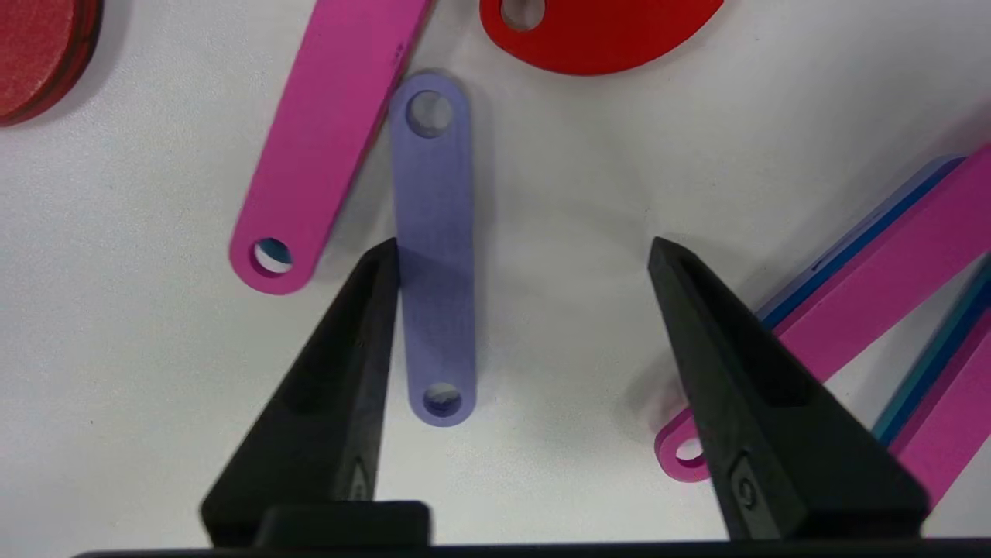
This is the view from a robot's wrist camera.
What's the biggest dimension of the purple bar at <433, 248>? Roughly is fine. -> 9cm
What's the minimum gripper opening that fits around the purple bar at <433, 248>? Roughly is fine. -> 2cm
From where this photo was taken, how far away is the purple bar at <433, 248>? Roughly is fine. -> 12cm
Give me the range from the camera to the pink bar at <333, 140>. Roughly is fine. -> 11cm
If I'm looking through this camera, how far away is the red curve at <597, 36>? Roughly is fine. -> 11cm
